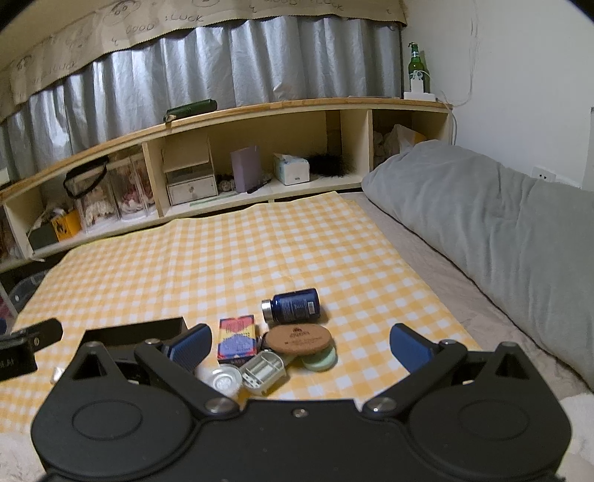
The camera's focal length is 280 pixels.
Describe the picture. A black robot gripper faces a bed with a checked cloth and a cluster of small items on it, with a wooden shelf, silvery curtains and a long grey cushion around it.
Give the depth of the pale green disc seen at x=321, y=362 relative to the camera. 36.6cm
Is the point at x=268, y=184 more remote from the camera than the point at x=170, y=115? yes
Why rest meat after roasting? Resting lets the juices settle so that less runs out when the meat is cut.
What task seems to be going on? The robot seems to be about to pick up small items from the bed, perhaps to put them in the dark box.
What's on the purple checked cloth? The checked cloth is yellow and white; small items like a dark blue bottle are on it.
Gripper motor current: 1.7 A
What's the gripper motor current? 1.7 A
